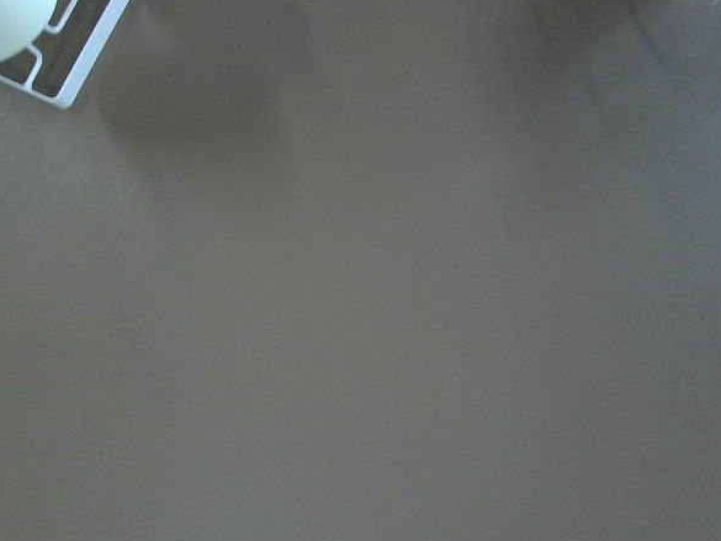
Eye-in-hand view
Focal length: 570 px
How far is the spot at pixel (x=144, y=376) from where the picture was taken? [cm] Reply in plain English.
35.9 centimeters, roughly.
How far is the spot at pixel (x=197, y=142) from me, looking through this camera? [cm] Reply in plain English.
Looks like 37.4 centimeters.
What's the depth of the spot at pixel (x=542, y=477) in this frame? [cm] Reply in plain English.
Roughly 33.0 centimeters.
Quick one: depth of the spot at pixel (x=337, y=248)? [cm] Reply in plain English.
The depth is 35.7 centimeters.
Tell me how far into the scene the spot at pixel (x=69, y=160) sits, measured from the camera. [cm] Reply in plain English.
Around 38.1 centimeters.
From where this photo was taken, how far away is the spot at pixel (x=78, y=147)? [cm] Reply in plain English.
It's 38.2 centimeters away.
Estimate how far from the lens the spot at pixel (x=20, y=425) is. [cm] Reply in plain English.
Roughly 36.3 centimeters.
